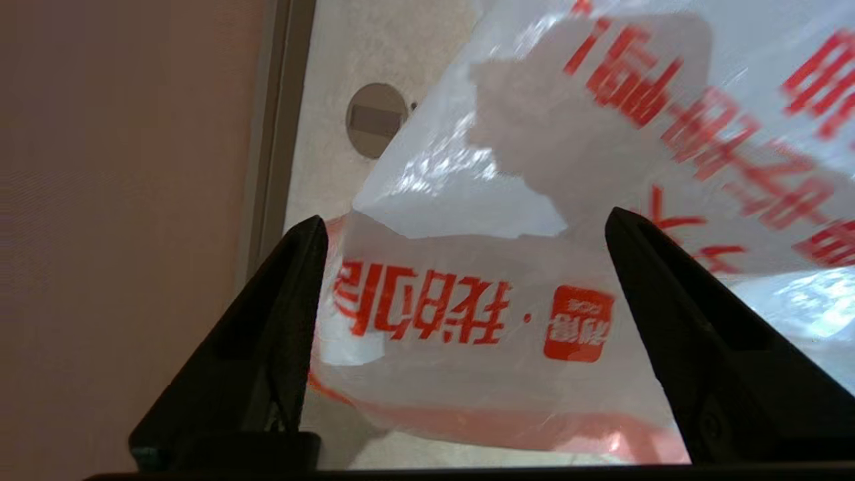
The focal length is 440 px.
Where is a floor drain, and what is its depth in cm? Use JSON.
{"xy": [375, 120], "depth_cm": 34.7}
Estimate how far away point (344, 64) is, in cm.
35.0
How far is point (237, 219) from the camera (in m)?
0.378
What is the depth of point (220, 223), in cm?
36.5
